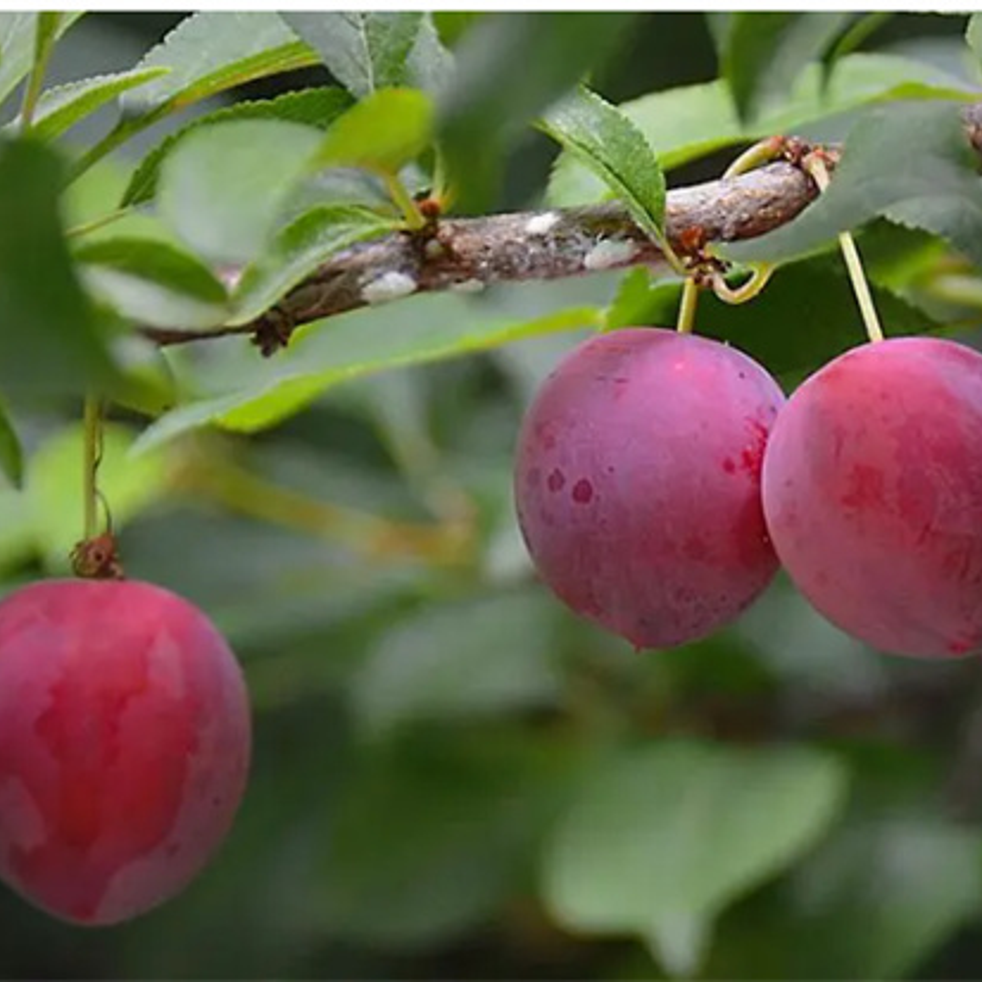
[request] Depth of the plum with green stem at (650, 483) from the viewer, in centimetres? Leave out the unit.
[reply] 38.0
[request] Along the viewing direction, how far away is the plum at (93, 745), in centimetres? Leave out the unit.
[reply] 39.7
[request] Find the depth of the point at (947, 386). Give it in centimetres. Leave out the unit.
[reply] 37.0
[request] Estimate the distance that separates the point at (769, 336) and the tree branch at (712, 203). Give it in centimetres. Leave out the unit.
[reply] 3.9
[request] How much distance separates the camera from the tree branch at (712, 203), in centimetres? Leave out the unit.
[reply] 39.9
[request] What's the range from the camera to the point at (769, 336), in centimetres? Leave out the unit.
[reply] 43.4
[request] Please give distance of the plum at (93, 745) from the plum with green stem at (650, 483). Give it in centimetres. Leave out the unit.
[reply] 8.0
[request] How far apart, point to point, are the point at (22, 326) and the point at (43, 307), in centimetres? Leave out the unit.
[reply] 0.3
